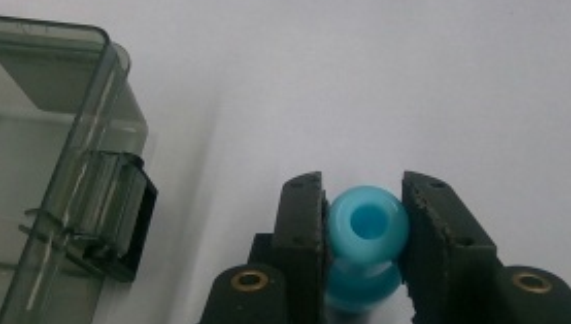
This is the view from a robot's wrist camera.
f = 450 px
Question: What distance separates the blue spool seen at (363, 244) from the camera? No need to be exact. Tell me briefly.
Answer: That's 8 cm.

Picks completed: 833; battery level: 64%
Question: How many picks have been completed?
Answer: 833 picks have been completed.

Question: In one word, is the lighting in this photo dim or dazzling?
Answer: Dim

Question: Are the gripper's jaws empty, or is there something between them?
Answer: There is something between the gripper's jaws.

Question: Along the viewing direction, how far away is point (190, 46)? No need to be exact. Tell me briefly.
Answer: Somewhere near 16 cm.

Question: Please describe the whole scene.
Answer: Two black gripper jaws at the bottom have a shiny light blue, rounded object with a hollow in its top between them. A see-through grey plastic box with a latch on its side is at the left. Both are over a plain, pale surface.

